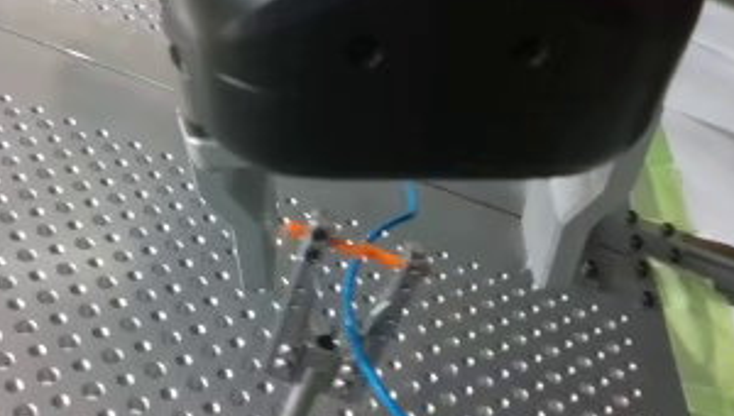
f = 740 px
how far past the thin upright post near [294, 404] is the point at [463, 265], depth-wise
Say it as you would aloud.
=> Two hundred twenty-six millimetres
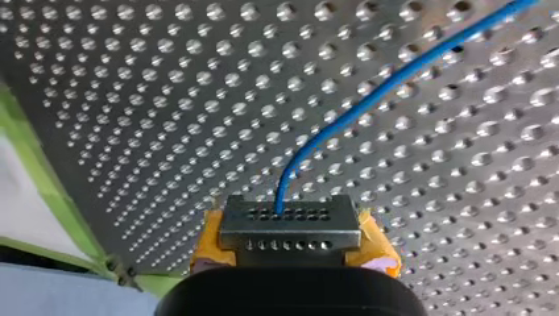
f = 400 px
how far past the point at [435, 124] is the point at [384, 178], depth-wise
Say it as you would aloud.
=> Thirty-five millimetres
